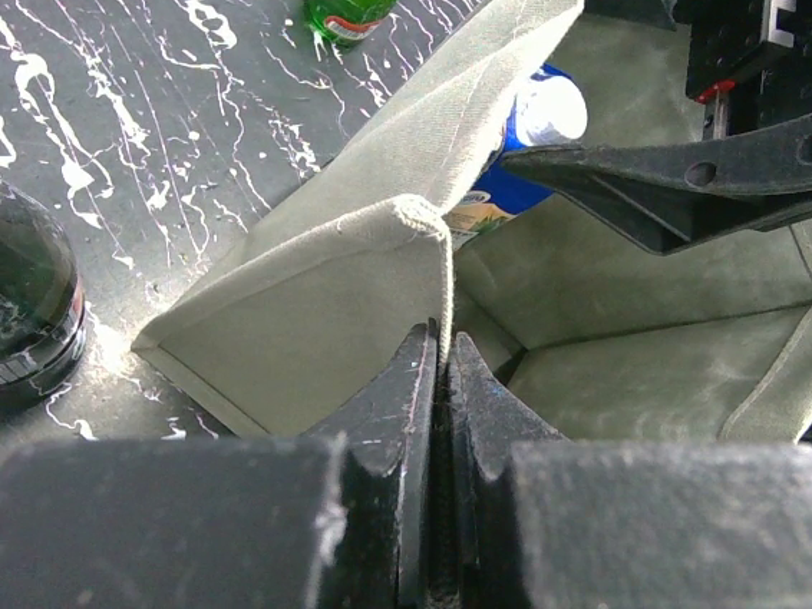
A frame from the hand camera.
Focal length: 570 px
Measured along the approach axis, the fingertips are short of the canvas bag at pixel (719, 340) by 79 millimetres.
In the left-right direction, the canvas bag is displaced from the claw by 142 millimetres to the right.
